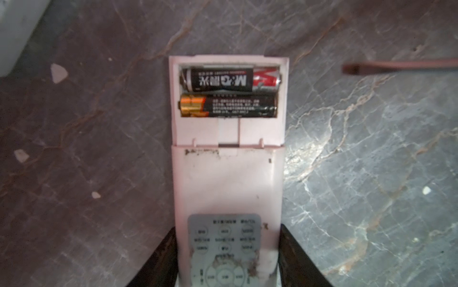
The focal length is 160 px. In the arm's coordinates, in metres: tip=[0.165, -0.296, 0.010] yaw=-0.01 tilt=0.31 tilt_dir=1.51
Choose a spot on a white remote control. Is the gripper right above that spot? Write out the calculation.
White remote control: pixel (228, 179)
Going straight down, the gripper lands at: (225, 236)
Gap right in the picture ≈ 0.002 m
Gap up in the picture ≈ 0.038 m
Picture right, in the arm's axes = (cos(yaw), sin(yaw)) = (cos(-0.01), sin(-0.01)) = (1.000, -0.010)
Picture up, in the arm's axes = (-sin(yaw), cos(yaw)) = (0.010, 1.000)
Move = gap right × picture right + gap up × picture up = 0.002 × (1.000, -0.010) + 0.038 × (0.010, 1.000) = (0.002, 0.038) m
New position = tip + move = (0.165, -0.296) + (0.002, 0.038) = (0.167, -0.258) m
Distance to move = √(0.002² + 0.038²) = 0.038 m
Lined up (within 0.02 m)? 0.038 ≥ 0.02, so no
